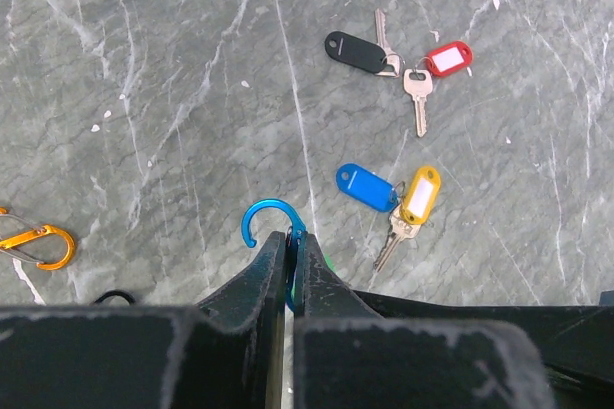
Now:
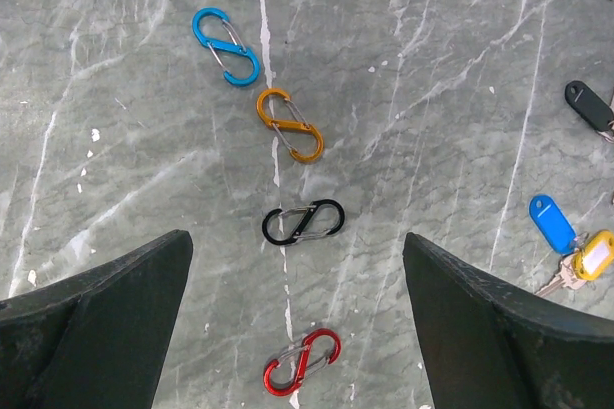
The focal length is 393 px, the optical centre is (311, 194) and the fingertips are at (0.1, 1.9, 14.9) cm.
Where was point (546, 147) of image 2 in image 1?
[329, 114]
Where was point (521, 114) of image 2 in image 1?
[288, 94]
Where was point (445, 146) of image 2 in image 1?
[218, 168]
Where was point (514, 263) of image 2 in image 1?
[344, 244]
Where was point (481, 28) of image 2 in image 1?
[204, 24]
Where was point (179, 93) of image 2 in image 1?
out of view
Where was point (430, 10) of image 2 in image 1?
[135, 30]
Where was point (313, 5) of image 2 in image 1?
out of view
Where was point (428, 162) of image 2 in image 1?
[207, 193]
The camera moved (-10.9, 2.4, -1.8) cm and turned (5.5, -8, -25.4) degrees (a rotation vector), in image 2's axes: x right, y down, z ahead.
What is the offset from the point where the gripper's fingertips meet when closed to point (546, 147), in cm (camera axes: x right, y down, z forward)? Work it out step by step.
In image 1: (329, 114)
Lens distortion: small
Corrected for the turn = (329, 114) rotated by (-5.5, 8, 25.4) degrees = (407, 178)
Disparity in x = 407 - 546 = -139 px
Pixels from centre = 407 - 311 = 96 px
Depth = (focal length · move right - pixels from centre · move ahead) / disparity = (393 · (-10.9) - 96 · (-1.8)) / (-139) = (-4283.7 - (-172.8)) / (-139) = -4110.9 / (-139) = 29.6 cm
Right of the camera ≈ 17.9 cm
Down from the camera ≈ -3.6 cm
From the fingertips = (right, down, depth) - fingertips = (17.9, -3.6, 29.6) - (0.1, 1.9, 14.9) = (17.8, -5.5, 14.7) cm
Is that point where the fingertips would close? no
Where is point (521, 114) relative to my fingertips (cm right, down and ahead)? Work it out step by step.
In image 1: (288, 94)
Lens distortion: small
Corrected for the turn = (288, 94) rotated by (-5.5, 8, 25.4) degrees = (378, 143)
Disparity in x = 378 - 521 = -143 px
Pixels from centre = 378 - 311 = 67 px
Depth = (focal length · move right - pixels from centre · move ahead) / disparity = (393 · (-10.9) - 67 · (-1.8)) / (-143) = (-4283.7 - (-120.6)) / (-143) = -4163.1 / (-143) = 29.1 cm
Right of the camera ≈ 15.7 cm
Down from the camera ≈ -6.0 cm
From the fingertips = (right, down, depth) - fingertips = (15.7, -6.0, 29.1) - (0.1, 1.9, 14.9) = (15.6, -7.9, 14.2) cm
Is that point where the fingertips would close? no
